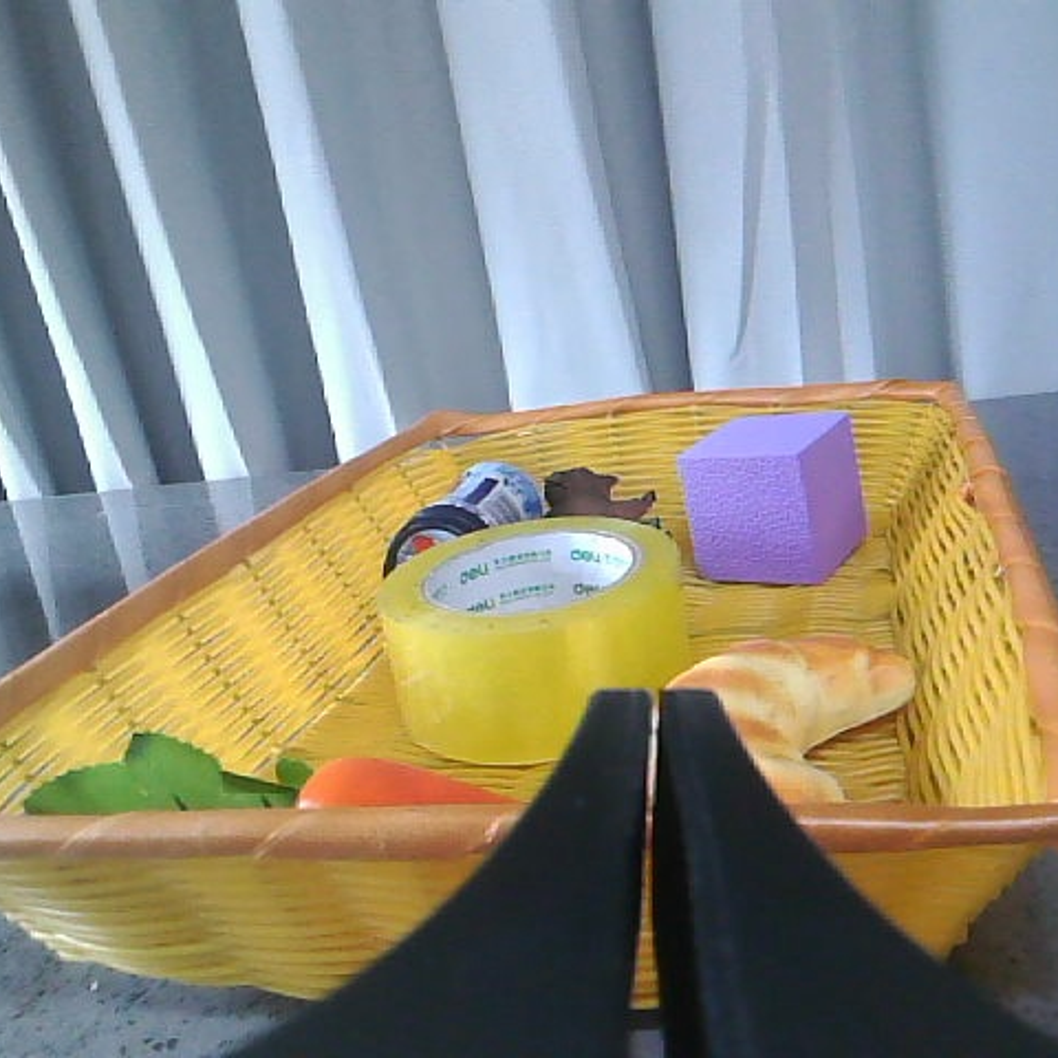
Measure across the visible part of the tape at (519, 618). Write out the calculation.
Physical span ≈ 10.3 cm
Opposite edges: (391, 665), (682, 617)
Apparent span = sqrt((682 - 391)^2 + (665 - 617)^2) = 295 px
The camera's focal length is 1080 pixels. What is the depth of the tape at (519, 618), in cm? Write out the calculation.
Depth = focal length * physical span / apparent span = 1080 * 10.3 / 295 = 37.7 cm
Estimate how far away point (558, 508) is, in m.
0.527
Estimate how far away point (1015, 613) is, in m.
0.281
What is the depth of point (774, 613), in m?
0.454
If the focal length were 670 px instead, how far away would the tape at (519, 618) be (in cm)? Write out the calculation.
Depth = focal length * physical span / apparent span = 670 * 10.3 / 295 = 23.4 cm
